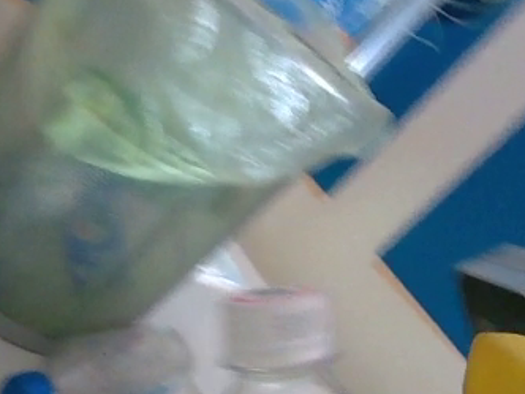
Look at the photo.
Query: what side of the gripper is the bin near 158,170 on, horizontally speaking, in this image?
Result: Left
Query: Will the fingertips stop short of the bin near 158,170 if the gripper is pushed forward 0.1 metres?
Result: Yes
